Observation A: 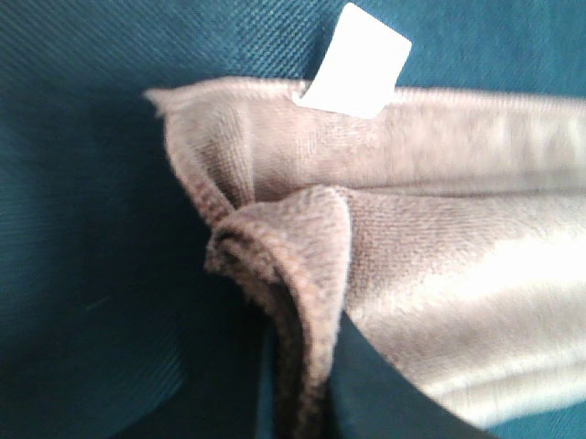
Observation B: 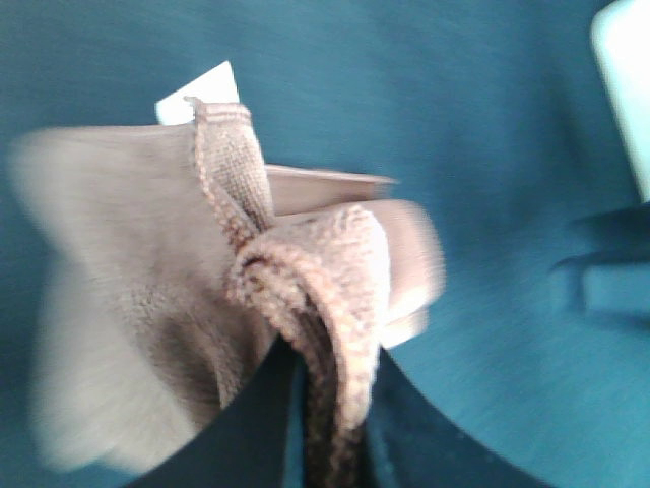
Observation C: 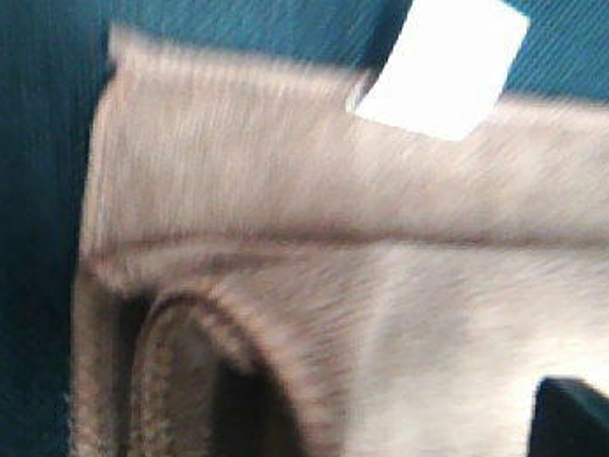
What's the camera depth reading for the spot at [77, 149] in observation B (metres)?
0.224 m
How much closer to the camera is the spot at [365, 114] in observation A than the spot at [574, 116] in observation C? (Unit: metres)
0.054 m
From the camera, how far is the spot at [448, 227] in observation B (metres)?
0.324 m
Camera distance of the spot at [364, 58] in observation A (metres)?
0.155 m
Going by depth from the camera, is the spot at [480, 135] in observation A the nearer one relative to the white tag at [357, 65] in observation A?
no
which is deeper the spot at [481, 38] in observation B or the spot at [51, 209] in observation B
the spot at [481, 38] in observation B
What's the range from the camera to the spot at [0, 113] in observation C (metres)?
0.141 m
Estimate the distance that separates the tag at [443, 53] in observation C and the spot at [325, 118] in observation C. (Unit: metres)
0.034 m
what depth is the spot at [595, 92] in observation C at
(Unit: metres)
0.214 m
